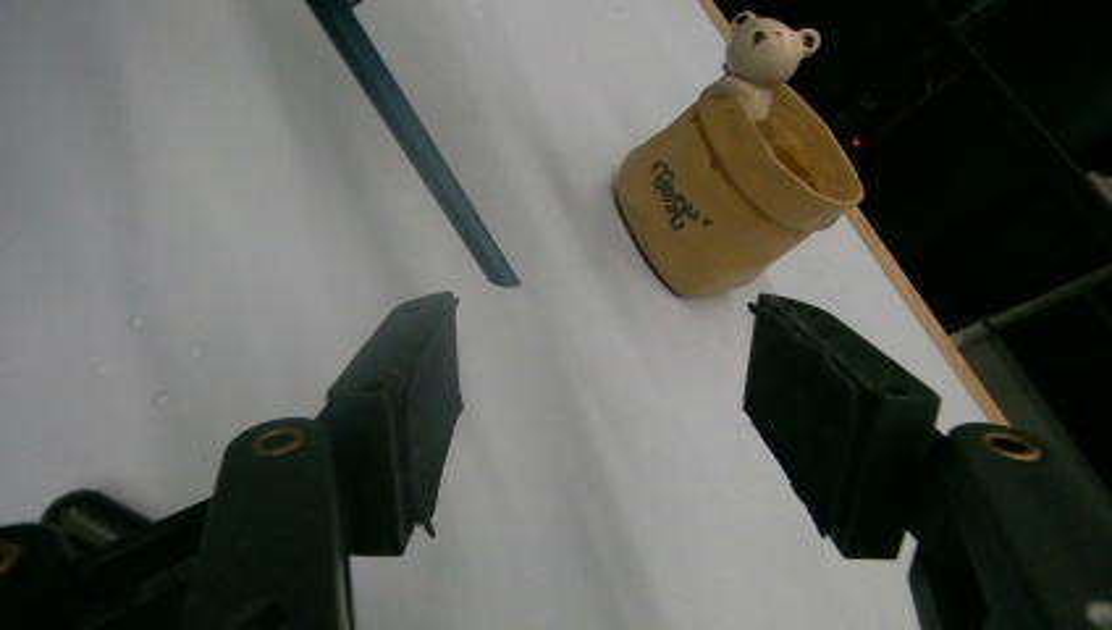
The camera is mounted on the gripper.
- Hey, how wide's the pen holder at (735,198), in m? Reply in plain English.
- To grasp the pen holder at (735,198), the gripper must open about 0.100 meters.
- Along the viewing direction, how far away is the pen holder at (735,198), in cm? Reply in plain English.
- The pen holder at (735,198) is at a depth of 22.5 centimeters.
